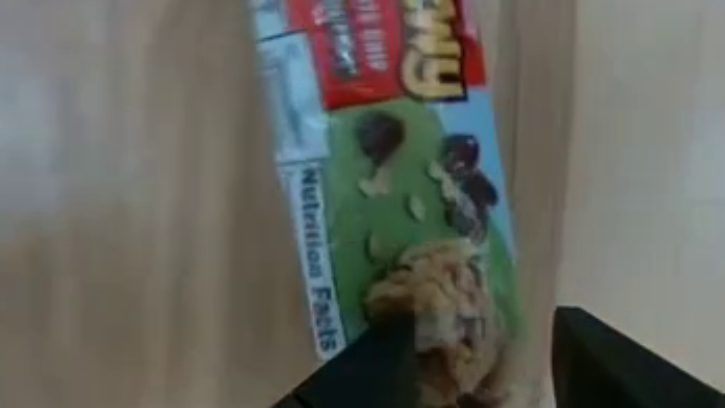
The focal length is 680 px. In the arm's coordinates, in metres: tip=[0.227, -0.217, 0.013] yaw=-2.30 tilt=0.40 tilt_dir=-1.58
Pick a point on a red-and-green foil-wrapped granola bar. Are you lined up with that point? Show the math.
Red-and-green foil-wrapped granola bar: pixel (390, 240)
Where the gripper would land: (490, 342)
Gap right in the image ≈ -0.015 m
Gap up in the image ≈ 0.017 m
Image right, in the arm's axes = (cos(yaw), sin(yaw)) = (cos(-2.30), sin(-2.30)) = (-0.666, -0.746)
Image up, in the arm's axes = (-sin(yaw), cos(yaw)) = (0.746, -0.666)
Move = gap right × image right + gap up × image up = -0.015 × (-0.666, -0.746) + 0.017 × (0.746, -0.666) = (0.023, 0.000) m
Goal = tip + move = (0.227, -0.217) + (0.023, 0.000) = (0.250, -0.217) m
Length of the move = √(0.023² + 0.000²) = 0.023 m
Lined up (within 0.02 m)? 0.023 ≥ 0.02, so no
